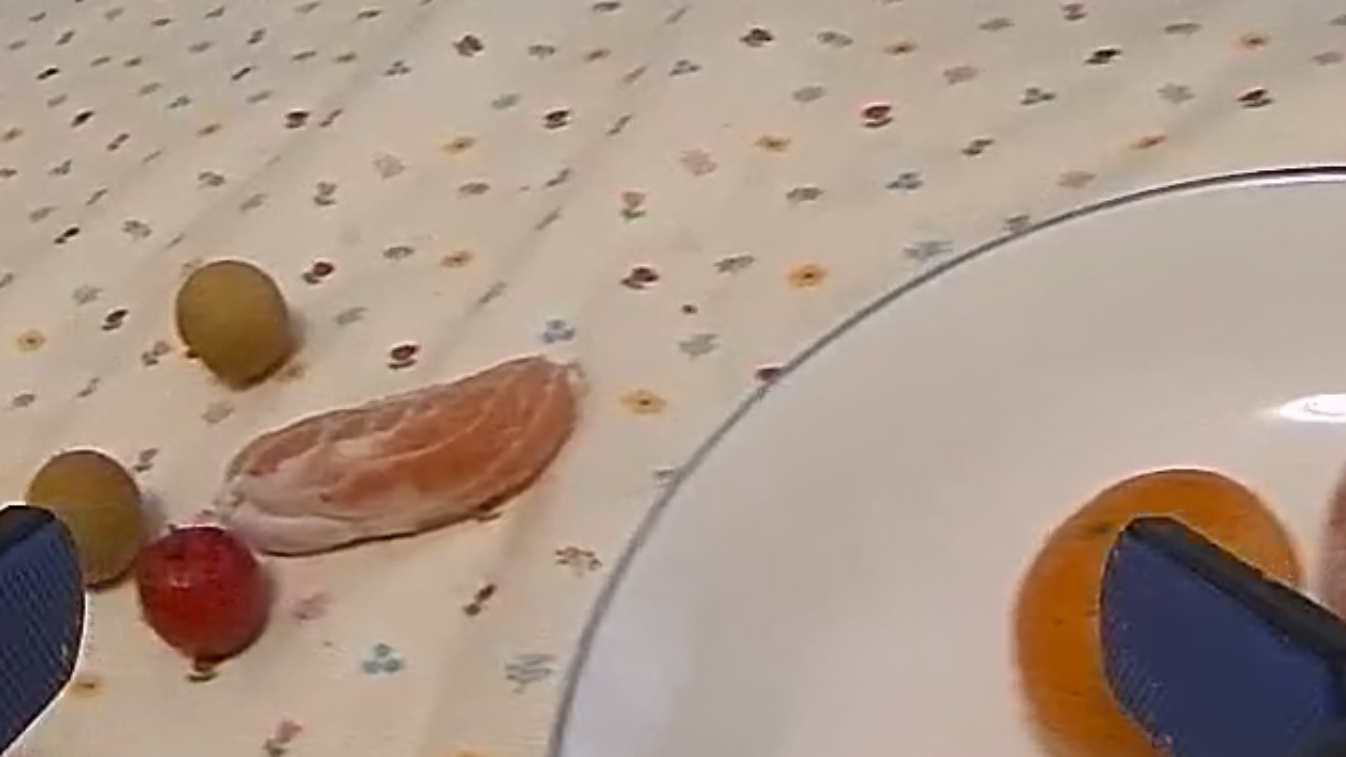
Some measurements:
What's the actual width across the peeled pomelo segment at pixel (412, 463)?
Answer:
1.0in
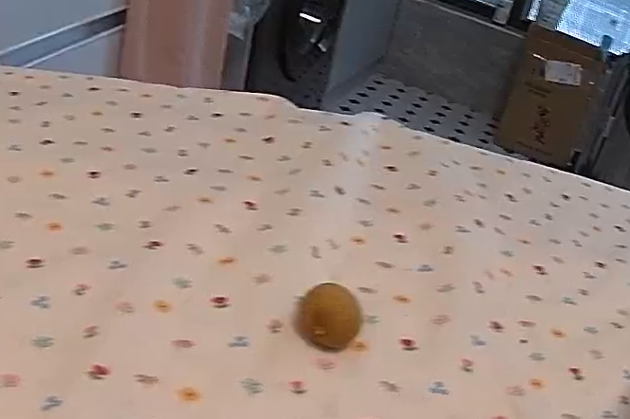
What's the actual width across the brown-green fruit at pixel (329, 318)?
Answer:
1.1in
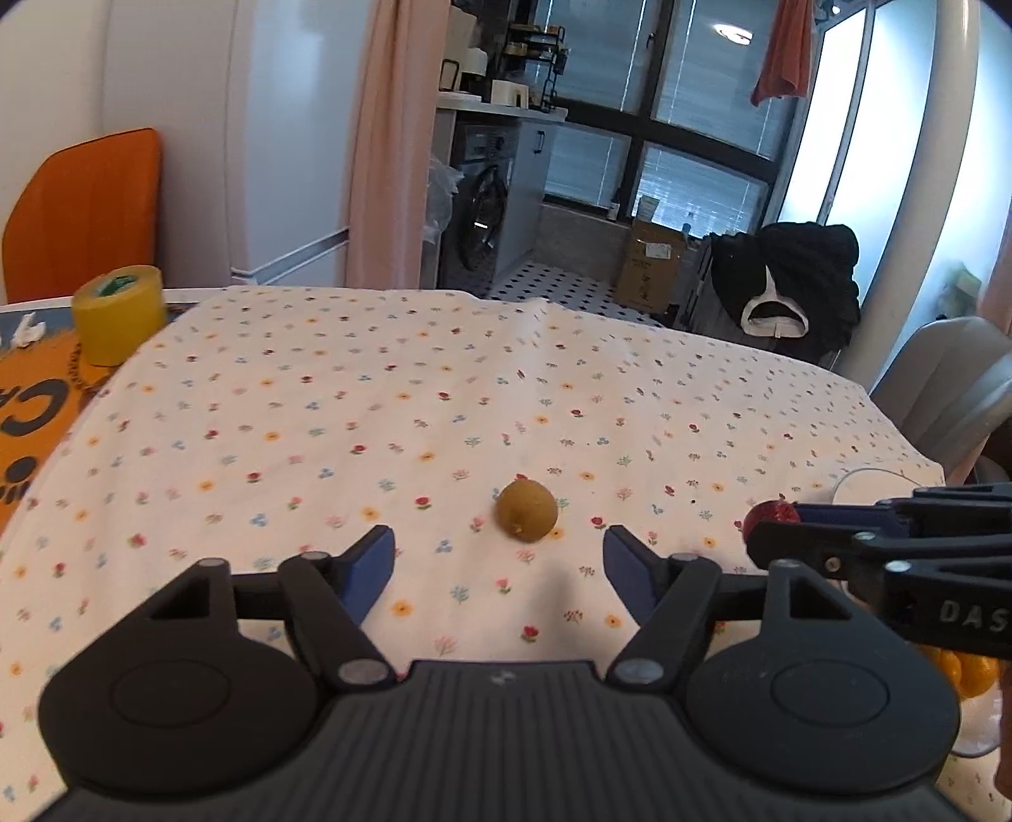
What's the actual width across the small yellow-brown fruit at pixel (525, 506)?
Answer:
1.1in
